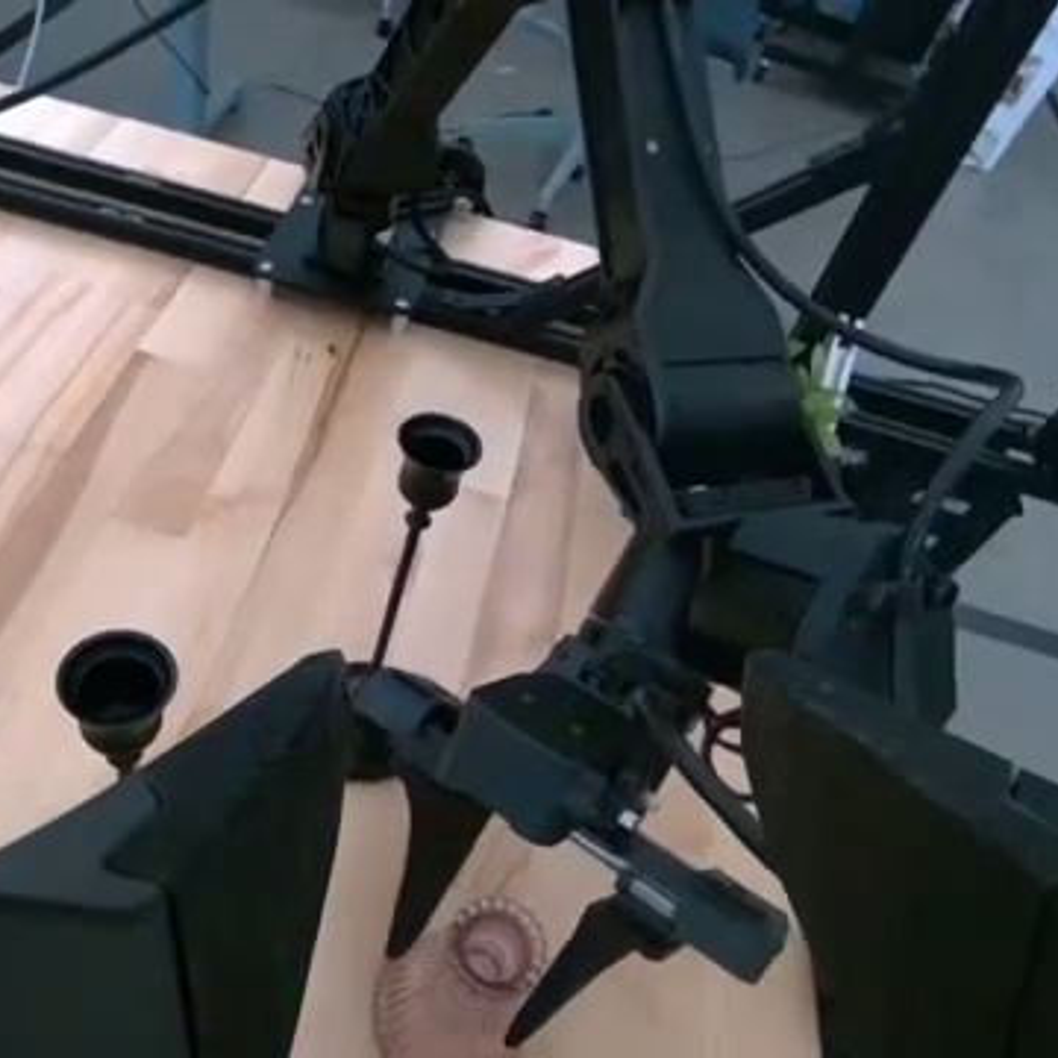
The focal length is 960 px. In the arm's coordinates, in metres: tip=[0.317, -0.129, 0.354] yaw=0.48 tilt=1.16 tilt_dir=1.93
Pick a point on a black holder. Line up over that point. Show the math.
Black holder: pixel (116, 680)
Spot straight below the gripper: below the picture
Error right in the picture ≈ -0.075 m
Error up in the picture ≈ 0.105 m
Picture right, in the arm's axes = (cos(yaw), sin(yaw)) = (cos(0.48), sin(0.48)) = (0.887, 0.462)
Picture up, in the arm's axes = (-sin(yaw), cos(yaw)) = (-0.462, 0.887)
Move = error right * picture right + error up * picture up = -0.075 * (0.887, 0.462) + 0.105 * (-0.462, 0.887) = (-0.115, 0.058) m
Goal = tip + move = (0.317, -0.129) + (-0.115, 0.058) = (0.202, -0.071) m
Distance to move = sqrt((-0.115)^2 + 0.058^2) = 0.129 m
Lined up to begin with (within 0.02 m)? 0.129 >= 0.02, so no
